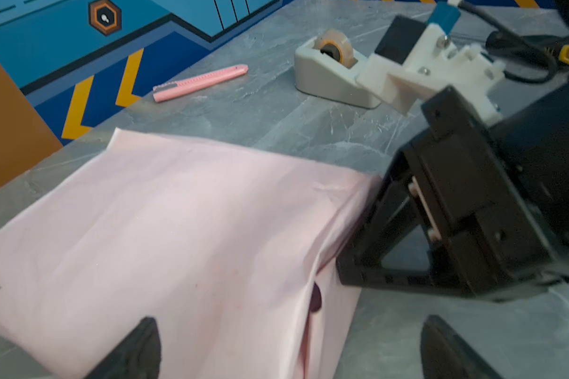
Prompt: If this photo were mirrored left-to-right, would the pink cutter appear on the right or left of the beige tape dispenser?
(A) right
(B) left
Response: A

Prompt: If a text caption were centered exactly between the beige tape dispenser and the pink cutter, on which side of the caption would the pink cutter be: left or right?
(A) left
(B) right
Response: A

